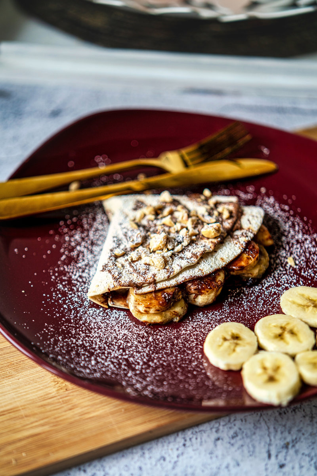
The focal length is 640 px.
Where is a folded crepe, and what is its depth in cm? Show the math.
Pixel: (169, 243)
Edges: (92, 281), (261, 209)
Apparent span = sqrt((261 - 92)^2 + (281 - 209)^2) = 184 px
Actual span ≈ 11.0 cm
Depth = focal length * actual span / apparent span = 640 * 11.0 / 184 = 38.3 cm
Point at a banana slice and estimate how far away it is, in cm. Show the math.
Pixel: (271, 378)
Edges: (243, 365), (299, 390)
Apparent span = sqrt((299 - 243)^2 + (390 - 365)^2) = 61 px
Actual span ≈ 3.1 cm
Depth = focal length * actual span / apparent span = 640 * 3.1 / 61 = 32.5 cm
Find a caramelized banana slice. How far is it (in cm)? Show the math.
Pixel: (162, 315)
Edges: (134, 317), (186, 309)
Apparent span = sqrt((186 - 134)^2 + (317 - 309)^2) = 53 px
Actual span ≈ 3.0 cm
Depth = focal length * actual span / apparent span = 640 * 3.0 / 53 = 36.2 cm
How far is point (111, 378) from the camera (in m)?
0.334
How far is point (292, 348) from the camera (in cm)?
33.4
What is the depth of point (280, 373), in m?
0.321
